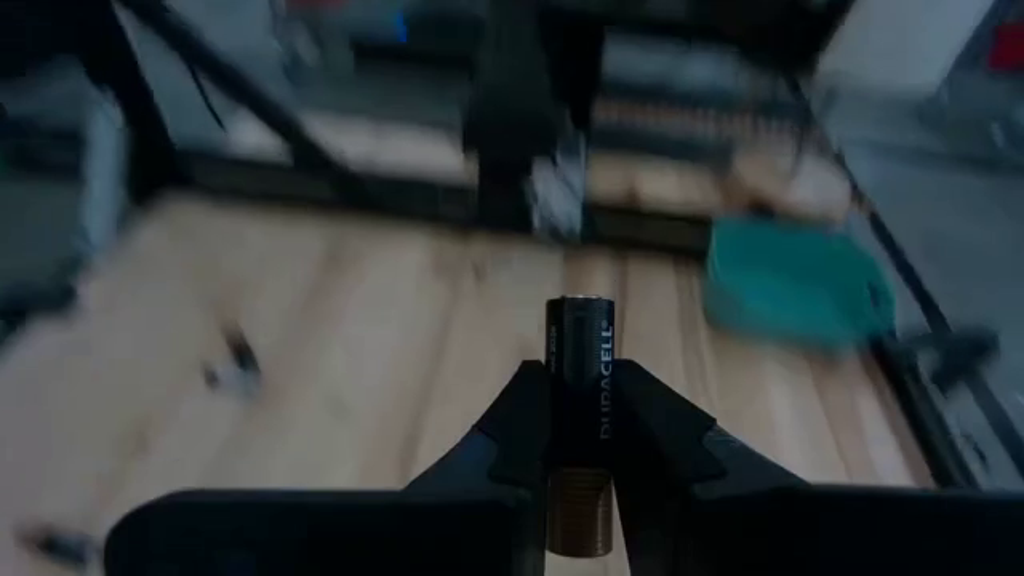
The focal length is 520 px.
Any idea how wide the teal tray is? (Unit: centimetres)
roughly 16.1 cm
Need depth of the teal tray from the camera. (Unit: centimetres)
roughly 51.9 cm
